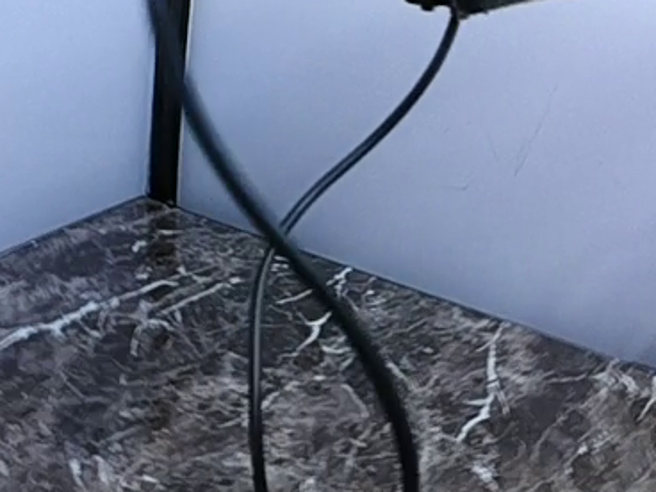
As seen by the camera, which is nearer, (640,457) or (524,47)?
(640,457)

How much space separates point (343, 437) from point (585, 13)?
17.90 inches

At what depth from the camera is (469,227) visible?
669mm

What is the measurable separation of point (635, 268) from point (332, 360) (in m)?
0.35

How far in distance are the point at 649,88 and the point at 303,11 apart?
0.39 meters

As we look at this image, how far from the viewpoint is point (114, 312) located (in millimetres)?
515

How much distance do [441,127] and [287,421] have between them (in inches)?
14.52

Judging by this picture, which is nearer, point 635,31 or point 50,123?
point 635,31

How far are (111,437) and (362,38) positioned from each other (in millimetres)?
489

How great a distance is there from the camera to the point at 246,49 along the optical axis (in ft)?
2.38

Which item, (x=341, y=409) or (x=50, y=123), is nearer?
(x=341, y=409)

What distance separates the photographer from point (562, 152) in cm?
59.5

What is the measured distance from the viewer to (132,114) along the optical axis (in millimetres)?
755

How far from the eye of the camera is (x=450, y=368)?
1.684 ft

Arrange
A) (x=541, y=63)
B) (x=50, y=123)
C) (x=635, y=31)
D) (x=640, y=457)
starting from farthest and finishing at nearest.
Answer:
(x=50, y=123), (x=541, y=63), (x=635, y=31), (x=640, y=457)

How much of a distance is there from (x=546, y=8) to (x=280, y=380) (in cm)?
43.5

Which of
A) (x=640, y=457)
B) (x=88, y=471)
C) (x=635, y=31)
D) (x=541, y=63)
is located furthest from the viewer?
(x=541, y=63)

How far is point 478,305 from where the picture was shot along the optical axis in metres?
0.69

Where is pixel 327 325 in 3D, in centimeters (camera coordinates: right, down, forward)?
(-0.1, 7.1, 54.9)

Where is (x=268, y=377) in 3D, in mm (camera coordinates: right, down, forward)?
(-46, 102, 469)

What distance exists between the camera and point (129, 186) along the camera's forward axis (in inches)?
31.05

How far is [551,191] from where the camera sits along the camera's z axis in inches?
24.20

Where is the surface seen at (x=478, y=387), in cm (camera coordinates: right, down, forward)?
(12.6, 11.8, 49.3)
